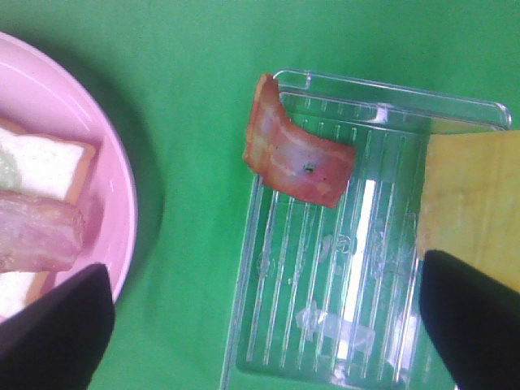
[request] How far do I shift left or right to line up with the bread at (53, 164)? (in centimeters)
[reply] left 11.5 cm
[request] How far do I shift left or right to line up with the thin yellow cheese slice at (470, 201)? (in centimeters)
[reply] right 12.1 cm
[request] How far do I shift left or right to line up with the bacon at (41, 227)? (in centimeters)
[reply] left 12.1 cm
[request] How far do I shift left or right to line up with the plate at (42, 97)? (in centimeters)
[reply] left 12.7 cm
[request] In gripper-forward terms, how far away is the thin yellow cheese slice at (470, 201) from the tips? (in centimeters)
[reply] 10.8 cm
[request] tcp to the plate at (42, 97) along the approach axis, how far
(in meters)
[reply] 0.147 m
